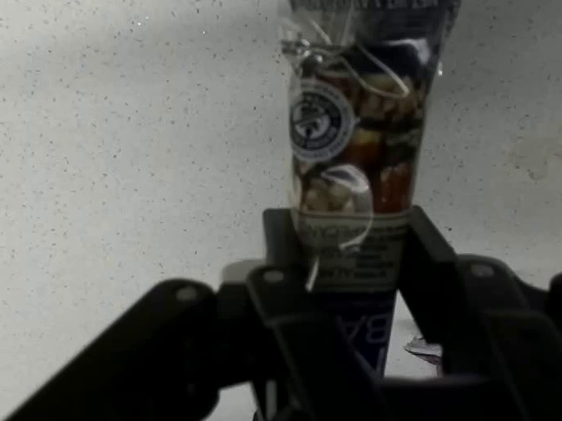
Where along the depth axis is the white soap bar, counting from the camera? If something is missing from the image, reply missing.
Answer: missing
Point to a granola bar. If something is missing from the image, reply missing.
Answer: x=360, y=115
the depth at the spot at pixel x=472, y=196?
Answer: About 20 inches.
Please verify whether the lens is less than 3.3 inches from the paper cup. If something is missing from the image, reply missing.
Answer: missing
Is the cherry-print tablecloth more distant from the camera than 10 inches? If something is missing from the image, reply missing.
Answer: missing
